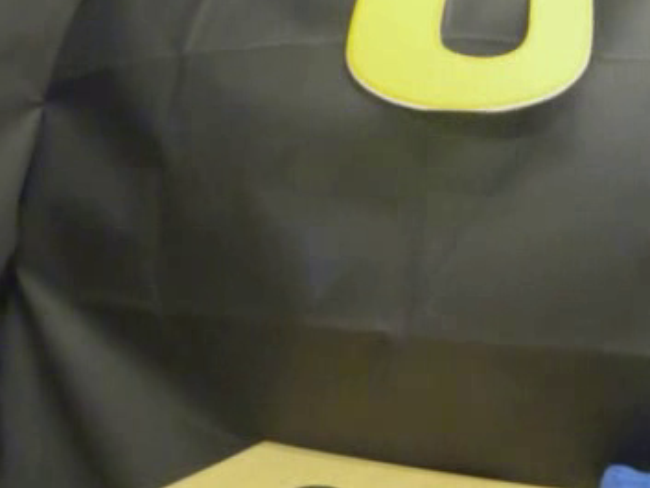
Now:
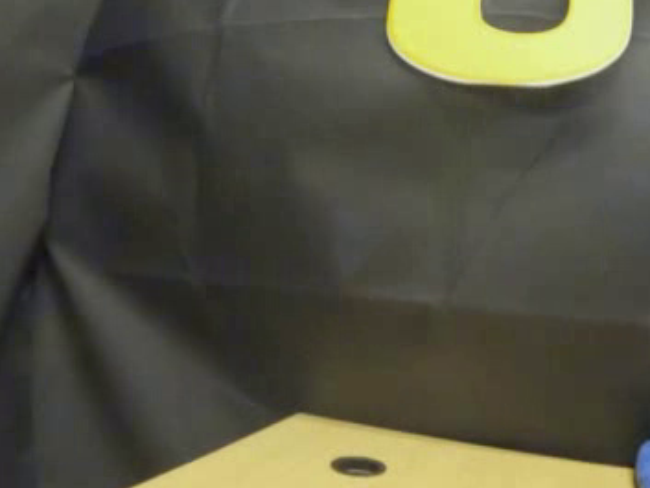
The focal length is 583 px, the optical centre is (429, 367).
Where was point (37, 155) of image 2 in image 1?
[6, 183]
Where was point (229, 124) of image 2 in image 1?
[192, 152]
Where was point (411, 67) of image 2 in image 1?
[370, 93]
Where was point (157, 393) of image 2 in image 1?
[124, 422]
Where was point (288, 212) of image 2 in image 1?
[250, 241]
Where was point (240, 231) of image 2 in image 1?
[203, 259]
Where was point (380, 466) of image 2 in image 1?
out of view
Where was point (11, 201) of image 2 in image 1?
out of view
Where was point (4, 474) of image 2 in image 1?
out of view
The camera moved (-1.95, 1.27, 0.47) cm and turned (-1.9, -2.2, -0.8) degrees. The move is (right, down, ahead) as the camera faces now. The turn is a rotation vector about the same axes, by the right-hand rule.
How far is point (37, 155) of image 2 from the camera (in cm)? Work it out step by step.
In image 1: (6, 183)
Lens distortion: too large to triangulate
Estimated depth ≈ 65.2 cm
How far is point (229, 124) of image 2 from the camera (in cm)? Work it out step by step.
In image 1: (192, 152)
Lens distortion: too large to triangulate
Estimated depth ≈ 67.5 cm
